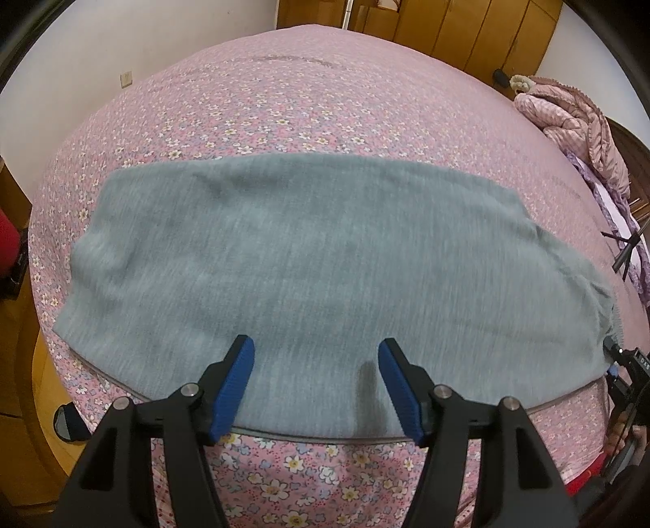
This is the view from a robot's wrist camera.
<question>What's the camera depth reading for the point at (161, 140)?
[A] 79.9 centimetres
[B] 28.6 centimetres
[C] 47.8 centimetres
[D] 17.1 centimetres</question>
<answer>D</answer>
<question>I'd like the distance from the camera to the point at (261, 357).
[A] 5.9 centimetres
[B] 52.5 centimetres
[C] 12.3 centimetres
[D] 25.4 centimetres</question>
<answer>C</answer>
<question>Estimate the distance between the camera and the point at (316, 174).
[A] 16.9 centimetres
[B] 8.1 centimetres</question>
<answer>A</answer>
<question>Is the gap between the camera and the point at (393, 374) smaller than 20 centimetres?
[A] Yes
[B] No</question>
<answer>A</answer>
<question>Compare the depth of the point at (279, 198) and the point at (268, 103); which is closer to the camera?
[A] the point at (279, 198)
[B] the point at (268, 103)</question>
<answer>A</answer>
